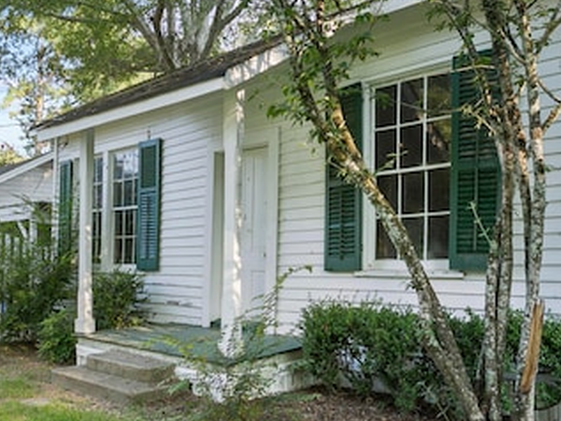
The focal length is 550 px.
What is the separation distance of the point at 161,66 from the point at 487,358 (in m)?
12.2

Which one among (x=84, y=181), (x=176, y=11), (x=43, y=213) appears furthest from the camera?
(x=176, y=11)

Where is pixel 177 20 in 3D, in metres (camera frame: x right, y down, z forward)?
(-2.62, -4.71, 14.10)

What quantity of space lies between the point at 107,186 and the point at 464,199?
18.0ft

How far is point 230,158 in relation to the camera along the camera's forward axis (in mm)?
5219

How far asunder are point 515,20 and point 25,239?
6.74 metres

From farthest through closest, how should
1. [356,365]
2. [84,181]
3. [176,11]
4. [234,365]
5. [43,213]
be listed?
[176,11]
[43,213]
[84,181]
[356,365]
[234,365]

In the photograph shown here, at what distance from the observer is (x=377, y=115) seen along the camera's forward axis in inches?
229

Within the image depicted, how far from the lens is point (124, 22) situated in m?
13.3

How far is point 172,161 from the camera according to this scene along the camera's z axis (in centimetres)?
754

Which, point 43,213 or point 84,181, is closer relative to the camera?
point 84,181

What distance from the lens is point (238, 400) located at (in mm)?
3784

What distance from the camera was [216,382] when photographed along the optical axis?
4586 millimetres

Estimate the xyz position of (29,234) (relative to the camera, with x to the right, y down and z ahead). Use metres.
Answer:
(-4.31, 0.40, 8.98)

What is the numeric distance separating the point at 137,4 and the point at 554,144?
10.8 m

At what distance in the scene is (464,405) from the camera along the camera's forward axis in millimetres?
3452

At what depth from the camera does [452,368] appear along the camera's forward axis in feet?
11.2

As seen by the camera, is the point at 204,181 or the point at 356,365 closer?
the point at 356,365

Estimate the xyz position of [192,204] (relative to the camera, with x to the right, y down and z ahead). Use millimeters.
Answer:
(-1177, -71, 7179)

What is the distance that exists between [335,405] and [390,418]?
511 millimetres

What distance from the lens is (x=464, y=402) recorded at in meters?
3.44

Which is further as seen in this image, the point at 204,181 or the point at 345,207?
the point at 204,181

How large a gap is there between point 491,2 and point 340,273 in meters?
2.97
